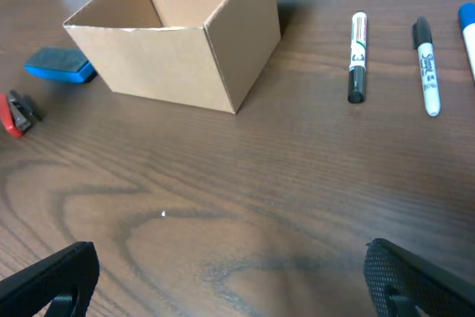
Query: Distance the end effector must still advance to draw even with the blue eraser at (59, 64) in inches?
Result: 14.6
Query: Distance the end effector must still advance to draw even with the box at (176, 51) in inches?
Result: 7.5
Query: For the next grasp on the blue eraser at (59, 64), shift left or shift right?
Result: left
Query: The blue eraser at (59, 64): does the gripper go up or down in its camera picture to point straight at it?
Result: up
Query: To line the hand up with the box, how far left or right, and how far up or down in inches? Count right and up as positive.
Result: [-1.8, +2.0]
